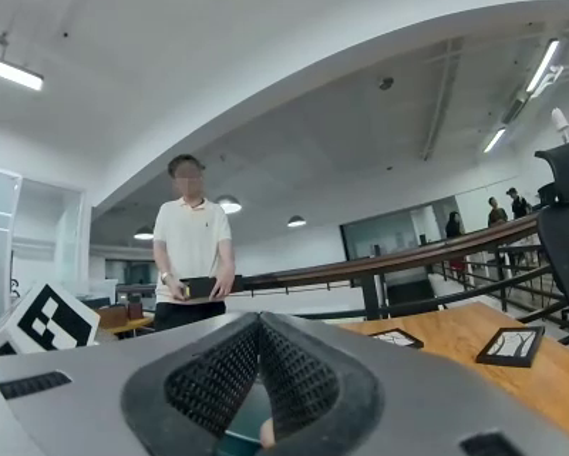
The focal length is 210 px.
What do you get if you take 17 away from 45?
28
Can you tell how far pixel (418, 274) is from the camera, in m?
about 6.20 m
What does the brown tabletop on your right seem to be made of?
Wood
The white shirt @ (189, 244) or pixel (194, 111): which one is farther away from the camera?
pixel (194, 111)
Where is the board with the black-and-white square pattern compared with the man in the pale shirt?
The patterned board is to the left of the man, nearer to you.
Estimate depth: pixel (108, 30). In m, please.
about 1.48 m
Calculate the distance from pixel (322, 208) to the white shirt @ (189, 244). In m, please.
about 5.72 m
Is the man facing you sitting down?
No, he is standing up.
